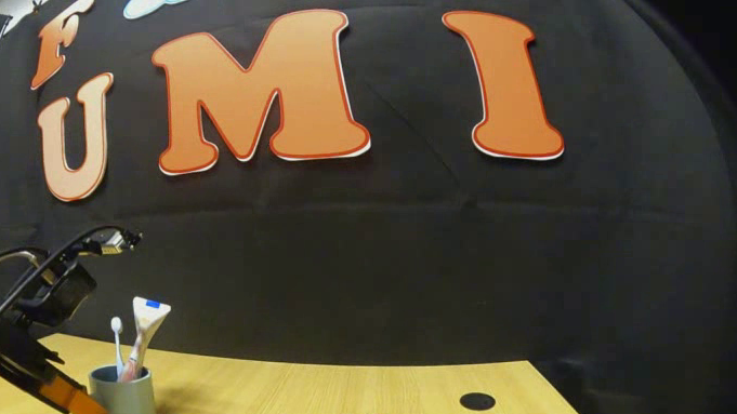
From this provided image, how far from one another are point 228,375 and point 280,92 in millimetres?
516

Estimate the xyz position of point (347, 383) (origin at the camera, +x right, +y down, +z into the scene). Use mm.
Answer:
(-16, 298, 464)

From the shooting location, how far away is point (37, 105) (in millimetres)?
540

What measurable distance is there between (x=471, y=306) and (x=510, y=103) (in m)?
0.357

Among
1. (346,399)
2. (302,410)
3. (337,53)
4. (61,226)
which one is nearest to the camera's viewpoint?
(302,410)

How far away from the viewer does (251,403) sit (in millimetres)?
375

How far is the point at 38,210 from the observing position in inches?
21.33

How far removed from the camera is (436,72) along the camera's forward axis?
48.9cm

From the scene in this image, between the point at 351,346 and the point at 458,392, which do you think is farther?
the point at 351,346

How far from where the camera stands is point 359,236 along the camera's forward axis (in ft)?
1.676

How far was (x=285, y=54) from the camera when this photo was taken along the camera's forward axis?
1.613 feet

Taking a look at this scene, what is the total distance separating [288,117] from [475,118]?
0.276 m

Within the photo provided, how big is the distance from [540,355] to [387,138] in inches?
18.63

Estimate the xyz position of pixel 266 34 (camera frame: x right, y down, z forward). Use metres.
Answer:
(-0.133, -0.332, 0.493)

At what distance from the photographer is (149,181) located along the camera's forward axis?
0.521 meters

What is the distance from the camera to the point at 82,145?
530 mm

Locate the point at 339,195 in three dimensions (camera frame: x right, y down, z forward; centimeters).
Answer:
(-4.2, -2.0, 50.7)

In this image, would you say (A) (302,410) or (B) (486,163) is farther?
(B) (486,163)

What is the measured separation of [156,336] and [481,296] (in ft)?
1.968

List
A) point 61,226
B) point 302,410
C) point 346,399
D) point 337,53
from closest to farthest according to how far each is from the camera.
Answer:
1. point 302,410
2. point 346,399
3. point 337,53
4. point 61,226

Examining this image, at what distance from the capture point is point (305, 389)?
0.432 metres

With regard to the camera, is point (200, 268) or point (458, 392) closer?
point (458, 392)

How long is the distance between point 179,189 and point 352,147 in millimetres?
296
